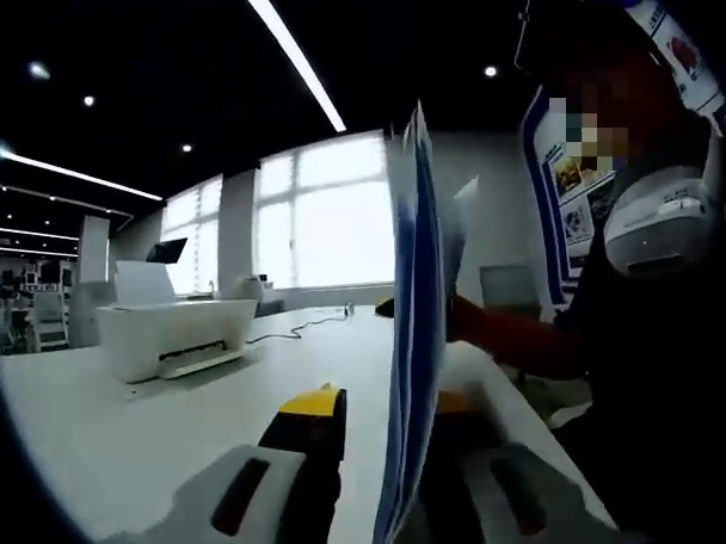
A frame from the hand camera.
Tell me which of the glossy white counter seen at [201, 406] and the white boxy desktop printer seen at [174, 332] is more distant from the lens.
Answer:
the white boxy desktop printer
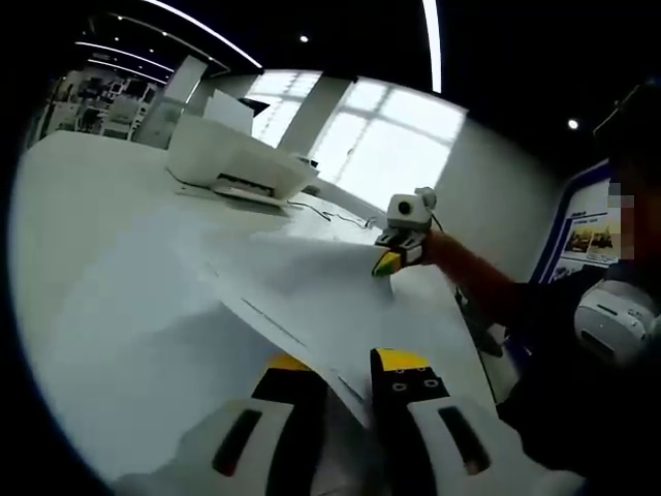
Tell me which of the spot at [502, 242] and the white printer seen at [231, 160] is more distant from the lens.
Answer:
the spot at [502, 242]
